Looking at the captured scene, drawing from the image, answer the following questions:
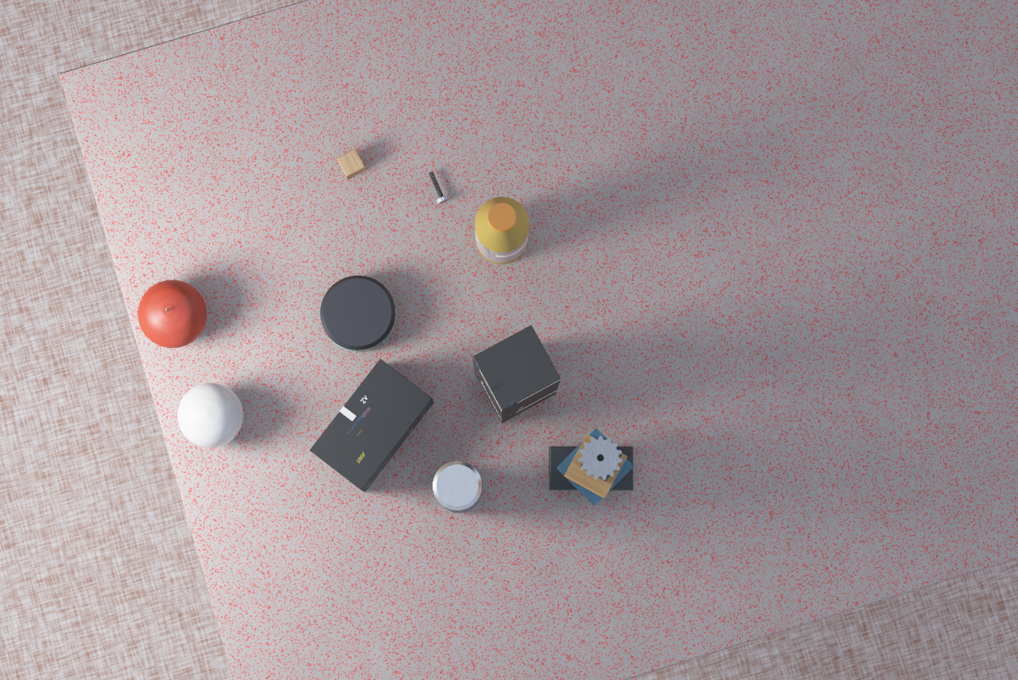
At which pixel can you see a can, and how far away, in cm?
(358, 314), 239.1 cm

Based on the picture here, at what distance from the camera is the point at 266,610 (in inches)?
94.13

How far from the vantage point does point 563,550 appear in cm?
239.9

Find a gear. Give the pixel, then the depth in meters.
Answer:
[592, 460], 2.230 meters

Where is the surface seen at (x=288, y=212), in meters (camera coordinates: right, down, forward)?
(-0.254, -0.146, 2.438)

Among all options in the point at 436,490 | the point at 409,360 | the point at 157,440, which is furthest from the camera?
the point at 157,440

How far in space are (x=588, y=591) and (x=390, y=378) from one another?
328 mm

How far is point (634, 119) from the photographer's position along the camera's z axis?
8.041ft

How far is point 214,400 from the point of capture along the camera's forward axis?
2.346 m

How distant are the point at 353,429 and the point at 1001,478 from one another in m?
0.736

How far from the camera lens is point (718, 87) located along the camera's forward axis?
245.5 cm

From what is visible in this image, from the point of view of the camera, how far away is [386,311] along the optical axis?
239.1 centimetres

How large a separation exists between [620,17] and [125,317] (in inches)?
39.25

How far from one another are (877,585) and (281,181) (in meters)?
0.820

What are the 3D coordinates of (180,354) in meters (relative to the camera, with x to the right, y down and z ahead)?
(-0.375, 0.017, 2.421)

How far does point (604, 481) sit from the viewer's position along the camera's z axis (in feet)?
7.455

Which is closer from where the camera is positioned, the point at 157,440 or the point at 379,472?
the point at 379,472

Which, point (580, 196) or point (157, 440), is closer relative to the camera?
point (580, 196)

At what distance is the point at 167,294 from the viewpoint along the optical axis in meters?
2.359
